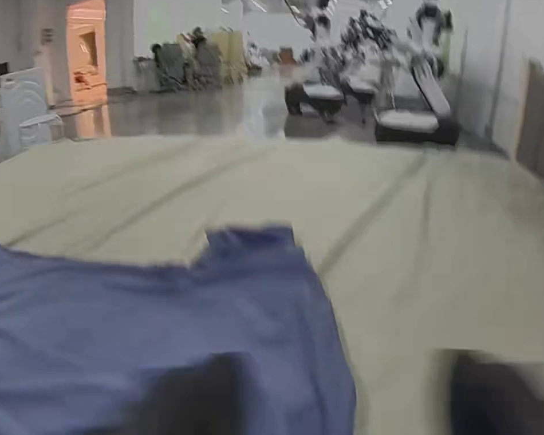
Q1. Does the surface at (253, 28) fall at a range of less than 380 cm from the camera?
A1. No.

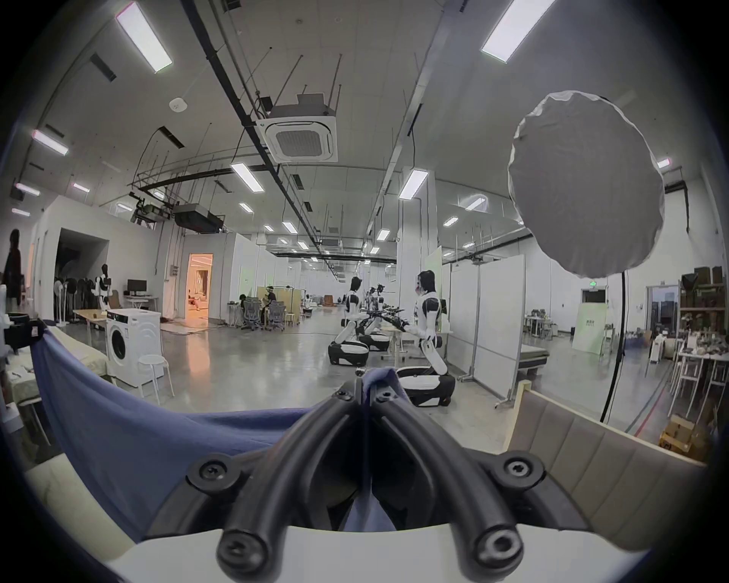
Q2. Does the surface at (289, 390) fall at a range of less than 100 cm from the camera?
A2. No.

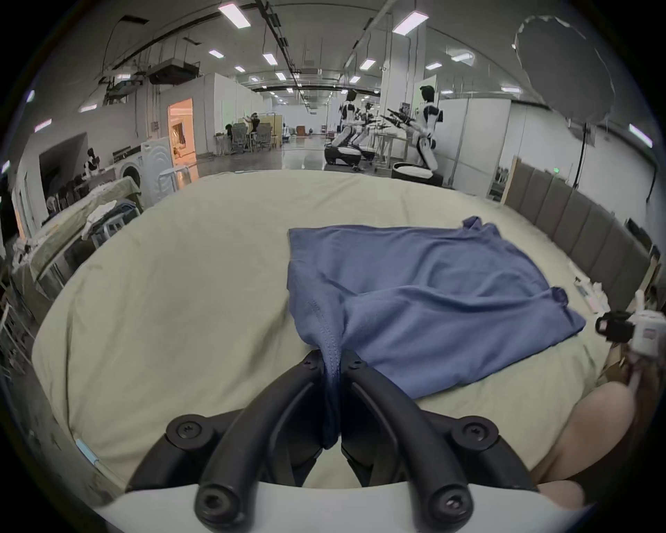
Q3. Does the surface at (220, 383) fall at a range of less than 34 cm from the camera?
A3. Yes.

